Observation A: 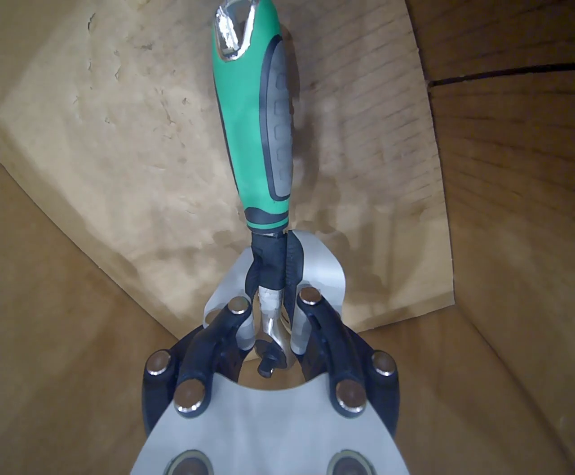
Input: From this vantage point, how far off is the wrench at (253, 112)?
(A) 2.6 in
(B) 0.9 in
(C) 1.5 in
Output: (A)
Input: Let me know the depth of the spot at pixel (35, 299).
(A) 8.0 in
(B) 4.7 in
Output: (B)
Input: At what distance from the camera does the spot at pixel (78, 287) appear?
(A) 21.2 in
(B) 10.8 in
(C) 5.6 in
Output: (C)
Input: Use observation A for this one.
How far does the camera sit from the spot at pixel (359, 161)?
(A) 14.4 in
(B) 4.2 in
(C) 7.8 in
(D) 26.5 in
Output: (B)
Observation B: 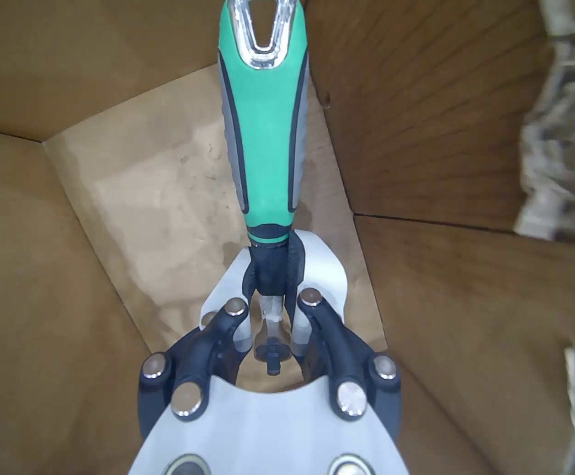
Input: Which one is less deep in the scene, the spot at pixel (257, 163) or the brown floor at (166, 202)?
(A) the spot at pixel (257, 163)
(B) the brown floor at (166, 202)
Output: (A)
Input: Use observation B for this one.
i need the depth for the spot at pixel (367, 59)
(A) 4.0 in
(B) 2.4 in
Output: (A)
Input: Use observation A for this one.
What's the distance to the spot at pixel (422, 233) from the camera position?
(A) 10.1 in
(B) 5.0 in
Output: (B)
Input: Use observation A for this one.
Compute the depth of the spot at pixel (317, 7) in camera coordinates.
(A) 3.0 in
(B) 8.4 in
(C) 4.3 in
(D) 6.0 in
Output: (A)
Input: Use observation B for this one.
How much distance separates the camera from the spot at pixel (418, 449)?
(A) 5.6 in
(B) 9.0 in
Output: (A)
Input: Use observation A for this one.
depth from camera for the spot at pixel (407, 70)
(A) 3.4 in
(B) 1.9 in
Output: (A)
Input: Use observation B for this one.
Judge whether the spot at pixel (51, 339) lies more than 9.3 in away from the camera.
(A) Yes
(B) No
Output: (B)
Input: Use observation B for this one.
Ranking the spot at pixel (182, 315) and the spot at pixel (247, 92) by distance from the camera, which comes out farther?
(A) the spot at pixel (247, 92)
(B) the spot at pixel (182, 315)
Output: (B)
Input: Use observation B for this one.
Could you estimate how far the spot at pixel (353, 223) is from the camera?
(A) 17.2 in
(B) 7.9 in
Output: (B)
